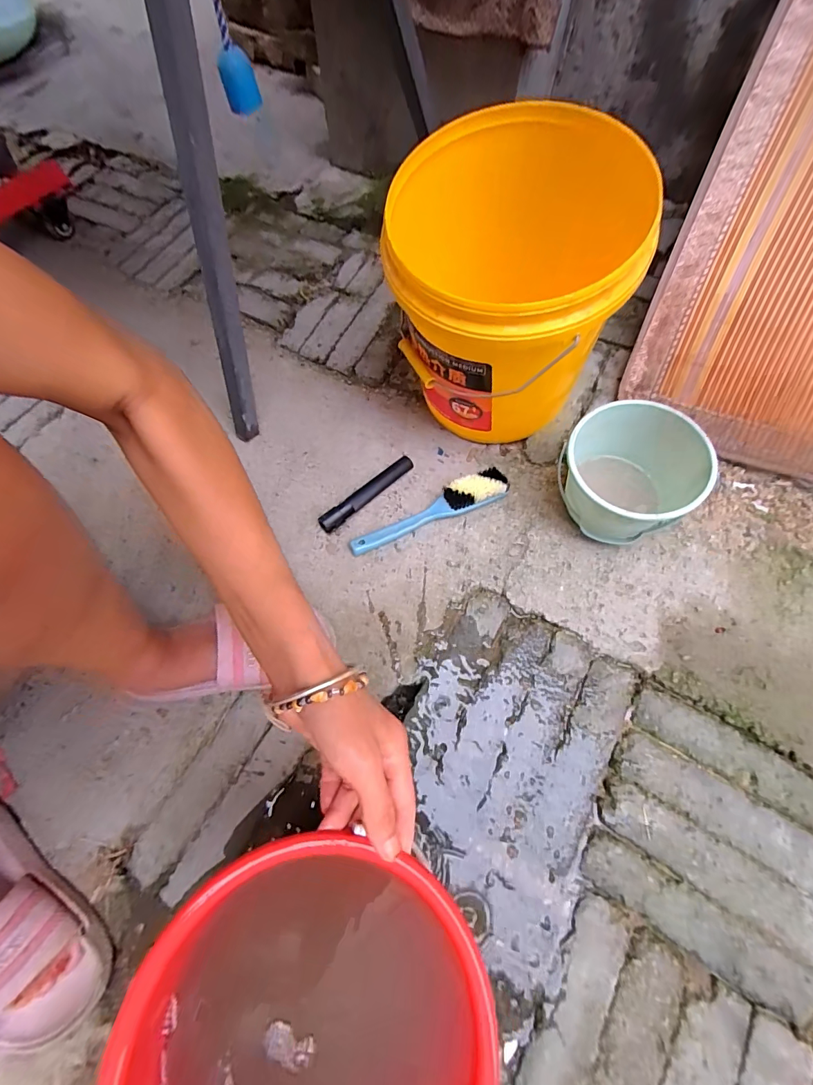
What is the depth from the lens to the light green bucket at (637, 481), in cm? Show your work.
Opposite edges: (557, 472), (718, 472)
Actual size parallel to the image plane ≈ 19.5 cm
Apparent size = 718 − 557 = 161 px
Focal length ≈ 420 px
Depth = focal length × actual size / apparent size = 420 × 19.5 / 161 = 50.9 cm
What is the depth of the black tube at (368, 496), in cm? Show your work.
Opposite edges: (321, 529), (411, 460)
Actual size parallel to the image plane ≈ 15.7 cm
Apparent size = √((411 − 321)² + (529 − 460)²) = 113 px
Depth = focal length × actual size / apparent size = 420 × 15.7 / 113 = 58.4 cm
